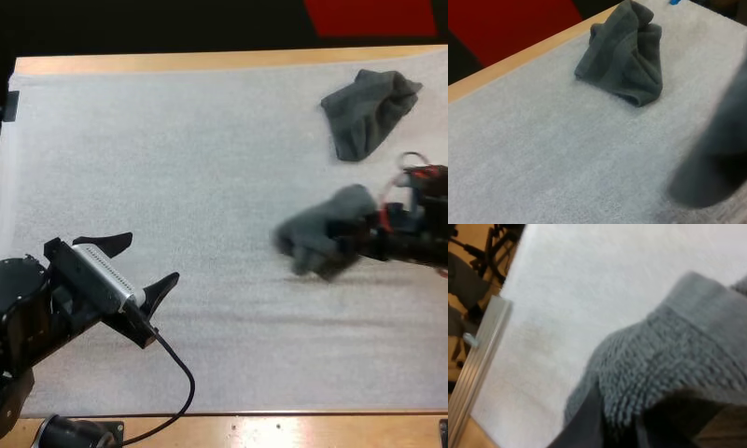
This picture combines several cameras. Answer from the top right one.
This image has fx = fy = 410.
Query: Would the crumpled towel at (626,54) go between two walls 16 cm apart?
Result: yes
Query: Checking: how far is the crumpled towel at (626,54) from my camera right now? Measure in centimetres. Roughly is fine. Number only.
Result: 56
